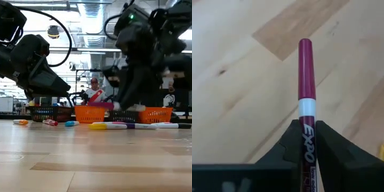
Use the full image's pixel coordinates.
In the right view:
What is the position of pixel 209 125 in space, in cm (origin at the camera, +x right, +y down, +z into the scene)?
(-6.7, 2.5, 14.8)

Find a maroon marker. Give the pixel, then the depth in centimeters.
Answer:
[305, 91], 10.1 centimeters

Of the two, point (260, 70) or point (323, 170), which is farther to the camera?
point (260, 70)

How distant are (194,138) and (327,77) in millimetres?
131

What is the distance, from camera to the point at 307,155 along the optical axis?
3.44 inches

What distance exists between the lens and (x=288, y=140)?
0.255ft

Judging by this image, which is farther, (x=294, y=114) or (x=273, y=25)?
(x=273, y=25)

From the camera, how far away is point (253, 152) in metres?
0.142

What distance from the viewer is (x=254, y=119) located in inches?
5.99

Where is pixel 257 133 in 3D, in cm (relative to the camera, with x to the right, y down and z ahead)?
(-2.6, 3.2, 14.8)

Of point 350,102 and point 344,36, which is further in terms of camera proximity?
point 344,36

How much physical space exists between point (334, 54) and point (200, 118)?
14.5 cm

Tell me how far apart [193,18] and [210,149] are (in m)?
0.140

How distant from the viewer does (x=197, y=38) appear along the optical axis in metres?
0.178

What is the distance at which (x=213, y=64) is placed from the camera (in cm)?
16.9

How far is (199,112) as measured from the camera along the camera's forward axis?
0.151 metres

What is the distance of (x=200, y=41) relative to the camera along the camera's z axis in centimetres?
17.7
